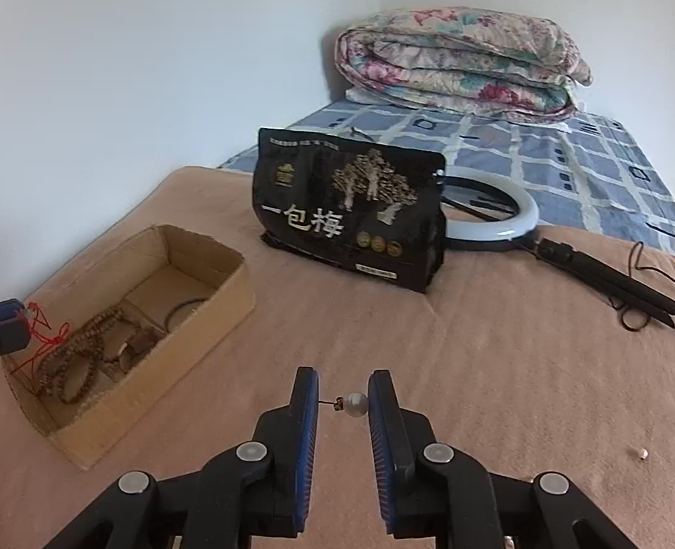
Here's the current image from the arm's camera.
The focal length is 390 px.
Depth estimate for the spot at (158,513), please. Roughly is fine.
approximately 62 millimeters
What depth would a depth sensor at the camera report for the spot at (526,140)? Roughly is fine.
approximately 829 millimeters
What's the range from the camera to the spot at (620,80)? Roughly is fine.
approximately 1024 millimeters
Give an estimate of the distance between the spot at (526,140) and the spot at (596,331). Roughly is fine.
approximately 652 millimeters
Depth estimate for the spot at (632,488), please. Roughly is fine.
approximately 204 millimeters
Please give distance of the spot at (338,493) from the spot at (632,488). Roughly is fine.
approximately 241 millimeters
Determine whether the spot at (338,493) is positioned at a distance of less than 500 millimeters from the camera. Yes or no?
yes
Roughly how far is the spot at (620,80) from the spot at (158,513) in the actual scene? Roughly is fine.
approximately 1664 millimeters
